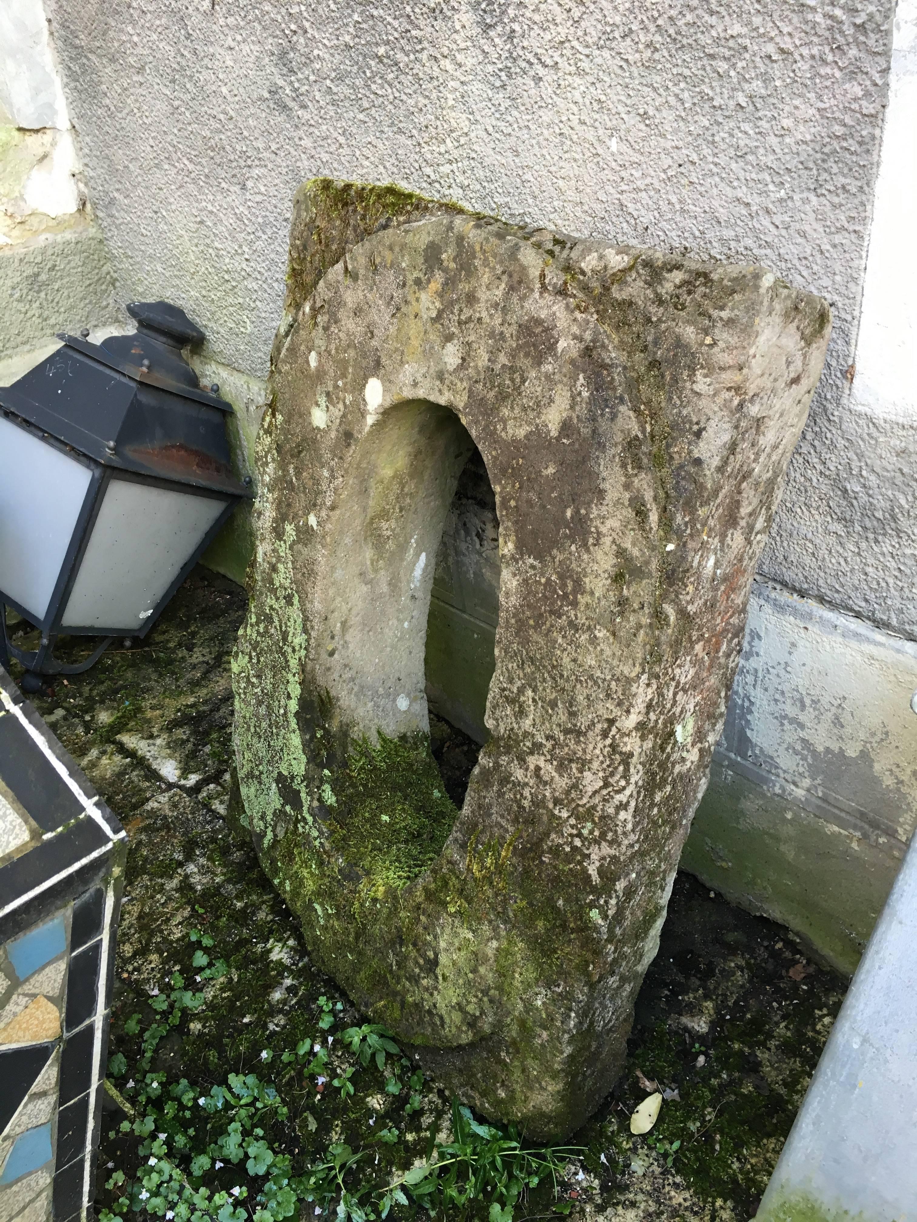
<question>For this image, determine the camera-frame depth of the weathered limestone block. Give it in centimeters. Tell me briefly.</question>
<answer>The camera is 93 cm from the weathered limestone block.</answer>
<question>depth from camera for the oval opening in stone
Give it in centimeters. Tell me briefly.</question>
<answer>About 139 cm from the camera.</answer>
